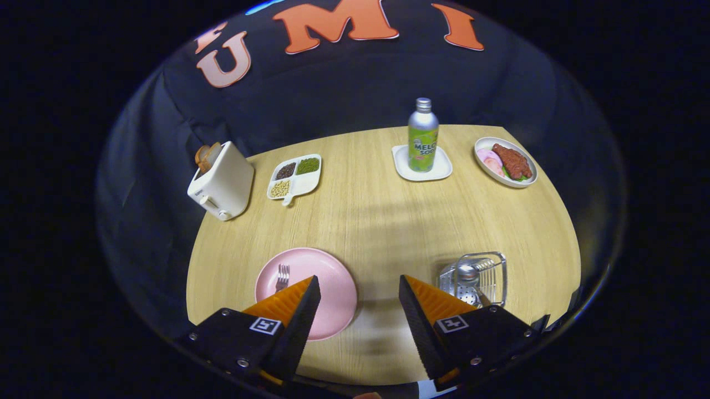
Input: How far is the surface at (280, 210) from me, looking through this camera? No need to be exact. Answer in a sentence.
Output: Seen from the camera, the surface at (280, 210) lies at a depth of 0.43 m.
Input: depth from camera for the table near (377, 221)
No need to be exact. Answer in a sentence.
Output: The distance between the lens and the table near (377, 221) is 0.36 m.
Input: Camera-to-pink plate near (332, 276) range? No need to be exact. Answer in a sentence.
Output: The scene depth at the pink plate near (332, 276) is 0.30 m.
Input: Distance of the coaster near (443, 166) from the lens? No need to be exact. Answer in a sentence.
Output: The distance from the camera to the coaster near (443, 166) is 0.42 m.
Input: What is the direct line distance between the pink plate near (332, 276) and the table near (377, 221)? No need to be exact. Answer in a sentence.
Output: The pink plate near (332, 276) and the table near (377, 221) are 0.15 m apart.
